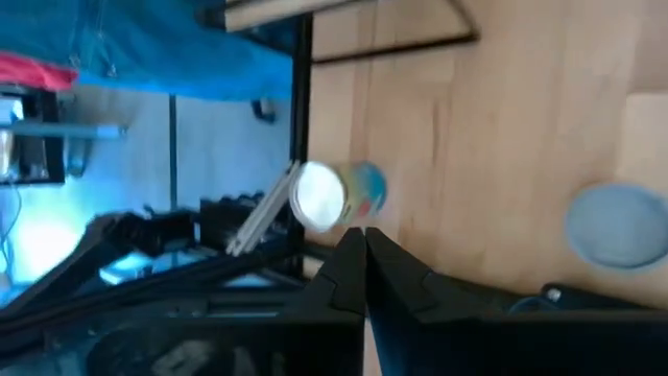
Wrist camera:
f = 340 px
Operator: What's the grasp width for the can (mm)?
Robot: Somewhere near 60 mm.
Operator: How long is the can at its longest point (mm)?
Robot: I'd say 111 mm.
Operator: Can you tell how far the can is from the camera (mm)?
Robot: About 326 mm.
